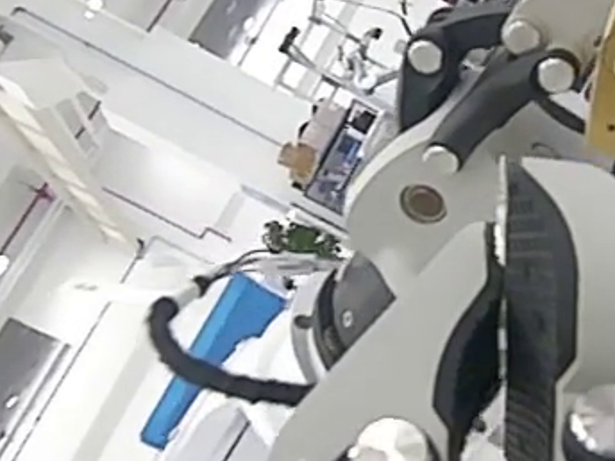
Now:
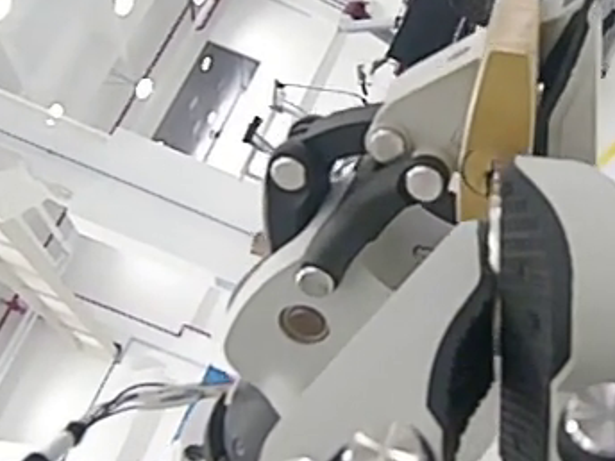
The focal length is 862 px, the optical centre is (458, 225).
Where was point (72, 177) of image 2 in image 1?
[107, 72]
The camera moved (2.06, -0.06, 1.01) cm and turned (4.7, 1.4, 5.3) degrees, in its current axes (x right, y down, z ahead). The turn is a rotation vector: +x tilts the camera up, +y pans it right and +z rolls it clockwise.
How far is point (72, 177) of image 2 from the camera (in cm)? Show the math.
Same point in image 1: (107, 72)
Lens distortion: too large to triangulate
Depth: about 443.3 cm
